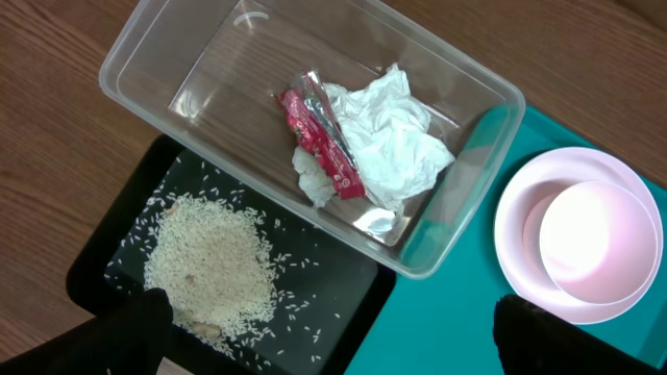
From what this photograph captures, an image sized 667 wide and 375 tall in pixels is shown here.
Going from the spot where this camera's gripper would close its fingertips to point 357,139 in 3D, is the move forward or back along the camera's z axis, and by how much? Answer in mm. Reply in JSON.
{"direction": "forward", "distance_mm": 240}

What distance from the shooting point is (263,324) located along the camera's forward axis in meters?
0.354

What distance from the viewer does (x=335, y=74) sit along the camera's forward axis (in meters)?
0.378

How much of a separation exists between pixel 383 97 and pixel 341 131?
59 mm

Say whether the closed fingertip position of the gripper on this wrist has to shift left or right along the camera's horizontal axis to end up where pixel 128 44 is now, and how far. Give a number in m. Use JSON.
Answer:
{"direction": "left", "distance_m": 0.169}

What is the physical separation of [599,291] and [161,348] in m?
0.423

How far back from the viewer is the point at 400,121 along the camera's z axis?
13.59 inches

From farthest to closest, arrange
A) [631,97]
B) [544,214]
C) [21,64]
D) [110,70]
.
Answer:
[631,97] > [21,64] > [544,214] > [110,70]

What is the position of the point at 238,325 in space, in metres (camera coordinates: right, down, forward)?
(-0.101, 0.143, 0.352)

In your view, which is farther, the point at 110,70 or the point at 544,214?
the point at 544,214

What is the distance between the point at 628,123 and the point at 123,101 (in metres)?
0.532

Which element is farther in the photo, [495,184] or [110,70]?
[495,184]

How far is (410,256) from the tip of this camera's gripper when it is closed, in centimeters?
25.7

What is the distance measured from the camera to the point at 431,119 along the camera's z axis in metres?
0.378

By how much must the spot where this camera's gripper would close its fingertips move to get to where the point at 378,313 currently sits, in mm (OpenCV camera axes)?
(47, 98, 264)

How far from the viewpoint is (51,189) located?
1.155 feet

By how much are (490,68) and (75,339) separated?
0.436 metres

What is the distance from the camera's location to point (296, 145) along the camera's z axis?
370 millimetres

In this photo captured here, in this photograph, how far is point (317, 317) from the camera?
358mm

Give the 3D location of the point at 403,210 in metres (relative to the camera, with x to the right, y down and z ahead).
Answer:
(0.073, 0.024, 0.364)

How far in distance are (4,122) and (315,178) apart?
334 mm

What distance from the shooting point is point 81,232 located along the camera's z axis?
0.351 metres

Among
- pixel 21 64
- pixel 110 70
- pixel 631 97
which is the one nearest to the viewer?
pixel 110 70

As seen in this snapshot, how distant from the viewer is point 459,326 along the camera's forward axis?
36.6 cm

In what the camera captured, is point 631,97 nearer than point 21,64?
No

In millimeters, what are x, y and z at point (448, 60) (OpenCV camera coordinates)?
(100, -112, 296)

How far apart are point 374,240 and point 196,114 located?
236mm
